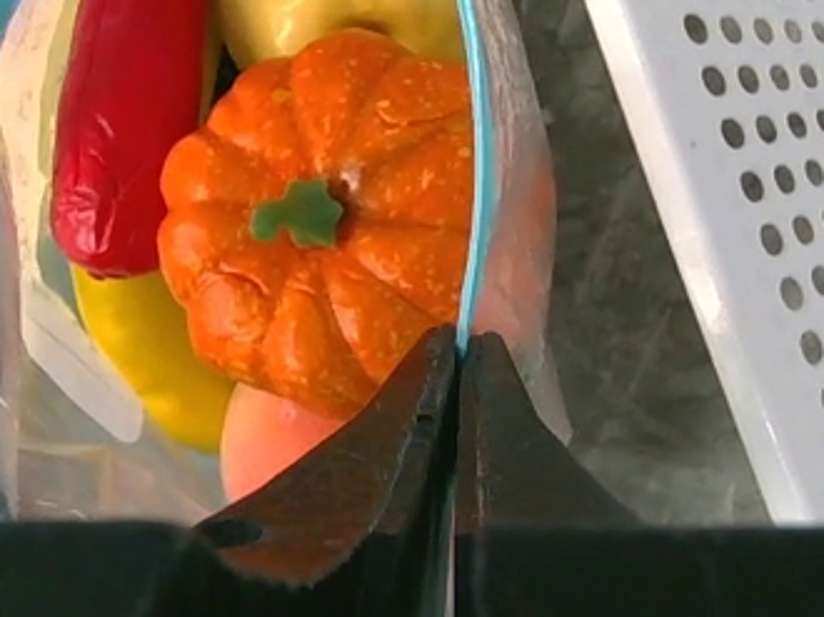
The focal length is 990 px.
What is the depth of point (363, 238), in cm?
17.7
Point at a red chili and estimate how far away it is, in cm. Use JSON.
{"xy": [136, 76], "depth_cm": 22.0}
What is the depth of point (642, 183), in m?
0.29
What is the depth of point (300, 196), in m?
0.18
